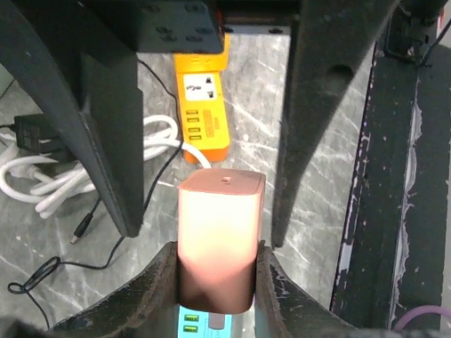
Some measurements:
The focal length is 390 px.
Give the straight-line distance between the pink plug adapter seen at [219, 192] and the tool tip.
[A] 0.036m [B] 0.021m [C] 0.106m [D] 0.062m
[A] 0.036m
